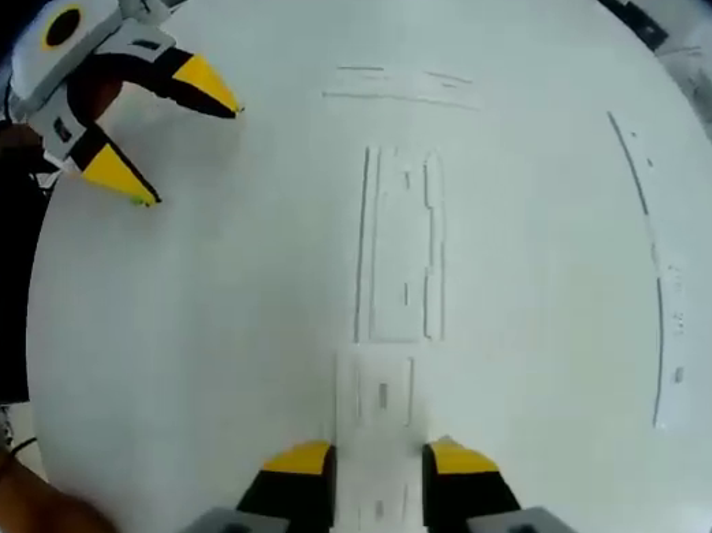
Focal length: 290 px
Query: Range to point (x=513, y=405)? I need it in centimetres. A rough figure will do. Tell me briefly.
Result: Somewhere near 11 centimeters.
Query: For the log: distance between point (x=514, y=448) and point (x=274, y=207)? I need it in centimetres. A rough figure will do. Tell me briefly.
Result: Just about 17 centimeters.
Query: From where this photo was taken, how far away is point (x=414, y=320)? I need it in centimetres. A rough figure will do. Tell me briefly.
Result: Depth: 12 centimeters.
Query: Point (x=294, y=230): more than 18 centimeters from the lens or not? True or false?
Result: False.
